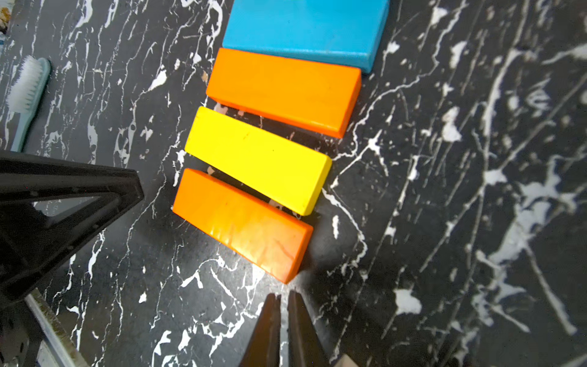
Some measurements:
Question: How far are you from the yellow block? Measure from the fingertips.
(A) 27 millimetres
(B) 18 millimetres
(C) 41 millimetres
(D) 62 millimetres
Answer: D

